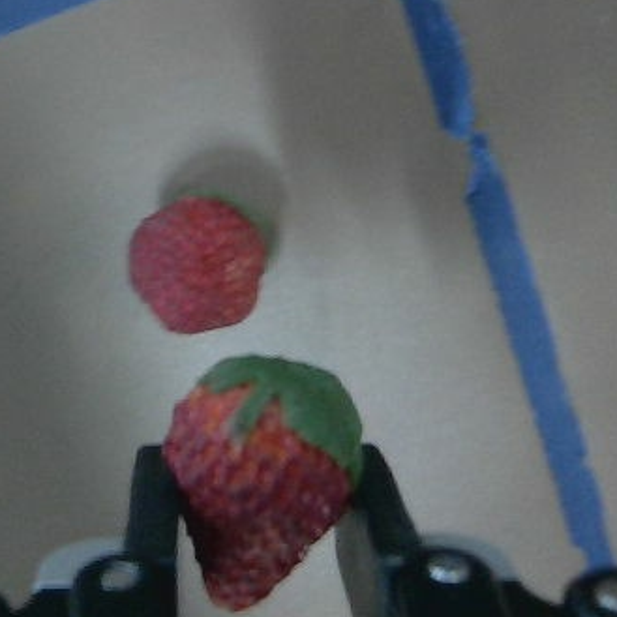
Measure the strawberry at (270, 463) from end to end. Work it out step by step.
True size ≈ 3.3 cm
Edges: (237, 358), (300, 559)
Apparent size = √((300 - 237)² + (559 - 358)²) = 211 px
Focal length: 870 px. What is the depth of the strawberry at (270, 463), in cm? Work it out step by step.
Depth = focal length · true size / apparent size = 870 · 3.3 / 211 = 13.6 cm
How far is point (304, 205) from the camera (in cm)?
20.7
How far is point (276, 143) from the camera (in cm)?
20.5
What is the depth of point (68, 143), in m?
0.216
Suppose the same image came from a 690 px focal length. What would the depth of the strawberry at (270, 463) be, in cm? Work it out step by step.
Depth = focal length · true size / apparent size = 690 · 3.3 / 211 = 10.8 cm
